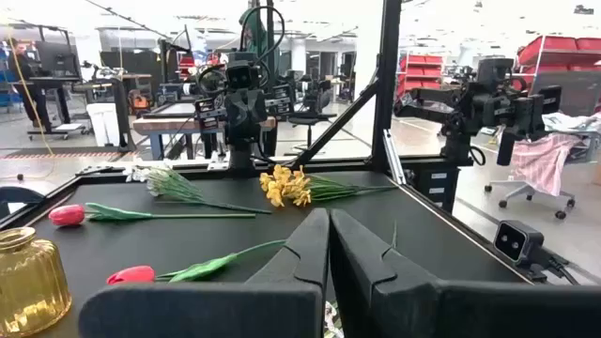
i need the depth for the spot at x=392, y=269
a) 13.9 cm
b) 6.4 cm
b)
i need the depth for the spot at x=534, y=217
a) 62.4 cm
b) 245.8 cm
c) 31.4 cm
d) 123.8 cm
b)
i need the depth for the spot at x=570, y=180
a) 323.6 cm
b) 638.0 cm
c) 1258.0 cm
a)
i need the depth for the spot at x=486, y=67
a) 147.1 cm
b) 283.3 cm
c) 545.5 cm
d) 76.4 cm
d)
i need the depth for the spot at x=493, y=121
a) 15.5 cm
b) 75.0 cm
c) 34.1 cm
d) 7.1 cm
b)
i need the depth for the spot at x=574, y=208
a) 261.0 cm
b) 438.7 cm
a)
